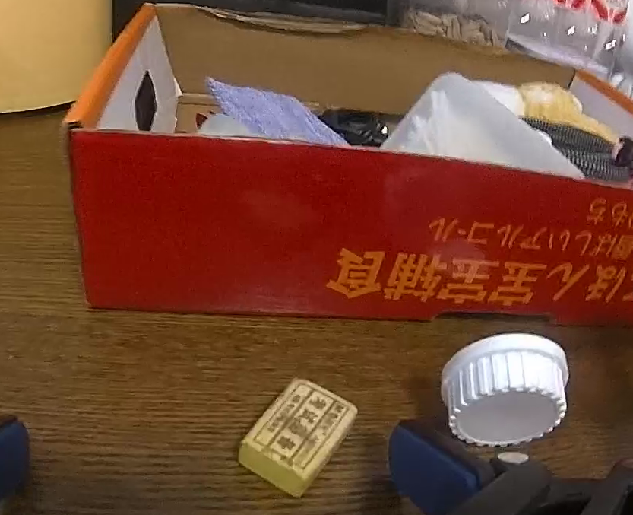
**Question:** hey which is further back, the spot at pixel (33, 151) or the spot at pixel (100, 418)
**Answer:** The spot at pixel (33, 151)

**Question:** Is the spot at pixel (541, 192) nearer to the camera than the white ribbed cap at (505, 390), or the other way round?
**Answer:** The white ribbed cap at (505, 390)

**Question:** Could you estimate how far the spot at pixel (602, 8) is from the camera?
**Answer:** Around 540 mm

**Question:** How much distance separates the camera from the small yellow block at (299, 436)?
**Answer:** Around 147 mm

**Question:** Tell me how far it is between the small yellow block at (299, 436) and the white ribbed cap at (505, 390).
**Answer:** Around 58 mm

